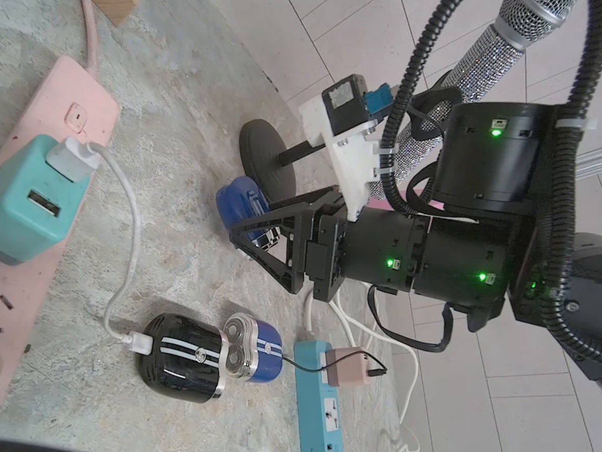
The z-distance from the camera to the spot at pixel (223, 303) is 32.1 cm.
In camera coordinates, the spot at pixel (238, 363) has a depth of 28.5 cm.
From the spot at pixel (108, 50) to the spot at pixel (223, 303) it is 22.6 cm.
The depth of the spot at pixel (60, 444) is 16.4 cm.
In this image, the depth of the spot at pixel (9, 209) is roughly 12.4 cm.
